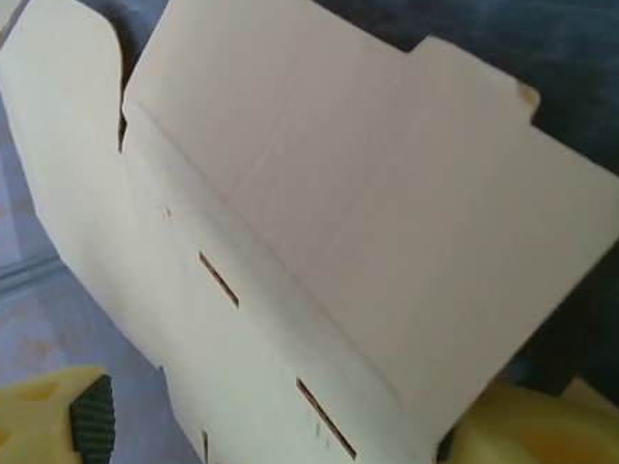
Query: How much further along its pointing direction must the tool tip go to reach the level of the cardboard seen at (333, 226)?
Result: Roughly 6 millimetres
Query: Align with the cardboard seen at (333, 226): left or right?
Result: Right
